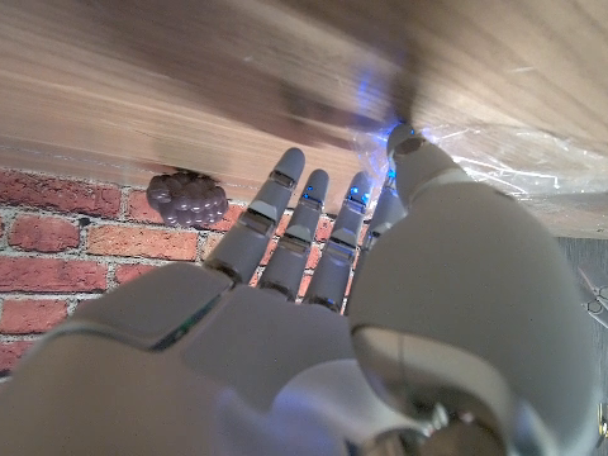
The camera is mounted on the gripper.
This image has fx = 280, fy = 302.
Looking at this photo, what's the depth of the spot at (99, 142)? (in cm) 26.1
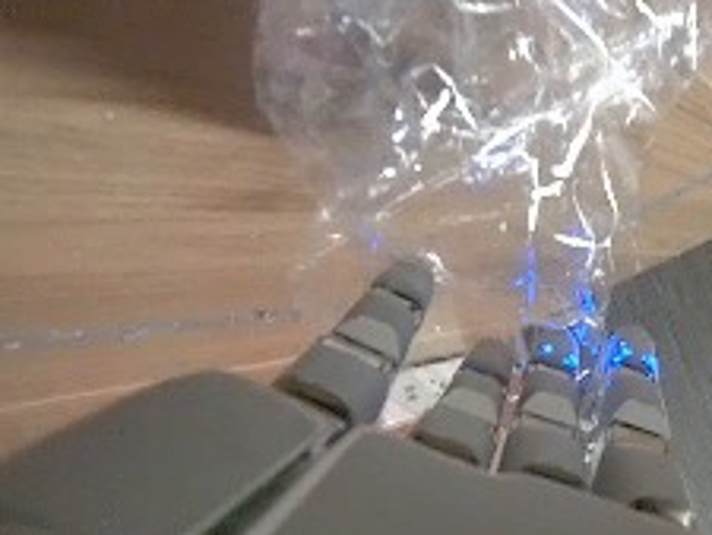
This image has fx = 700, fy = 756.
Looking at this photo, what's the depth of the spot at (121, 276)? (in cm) 25.0
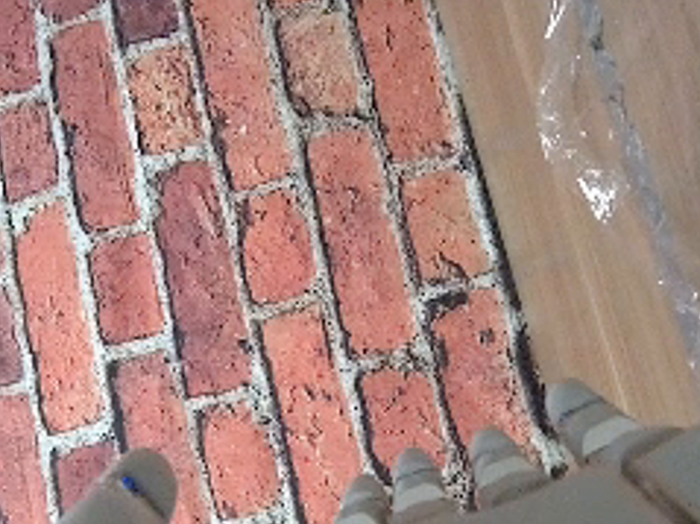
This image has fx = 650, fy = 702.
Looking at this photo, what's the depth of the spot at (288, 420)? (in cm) 51.7
